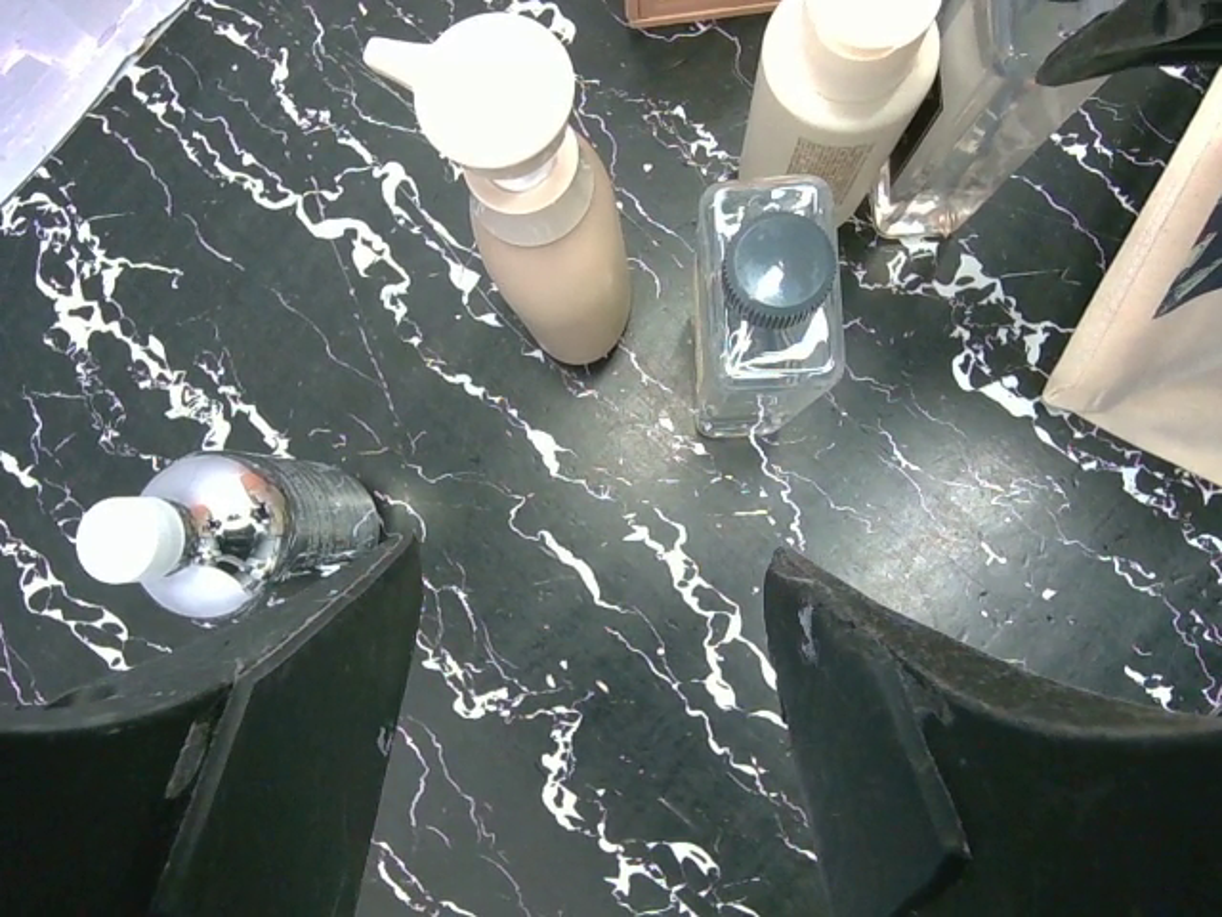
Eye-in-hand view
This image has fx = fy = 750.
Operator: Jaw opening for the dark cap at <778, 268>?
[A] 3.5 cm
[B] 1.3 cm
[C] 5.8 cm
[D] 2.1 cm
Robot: A
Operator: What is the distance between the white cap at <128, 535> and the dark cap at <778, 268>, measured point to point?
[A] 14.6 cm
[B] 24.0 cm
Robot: B
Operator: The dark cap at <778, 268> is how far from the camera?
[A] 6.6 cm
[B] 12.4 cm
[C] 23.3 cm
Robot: C
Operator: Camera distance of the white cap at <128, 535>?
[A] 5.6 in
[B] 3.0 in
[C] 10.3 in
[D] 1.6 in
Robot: C
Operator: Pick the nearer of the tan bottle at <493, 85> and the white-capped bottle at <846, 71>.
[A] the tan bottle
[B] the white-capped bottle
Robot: A
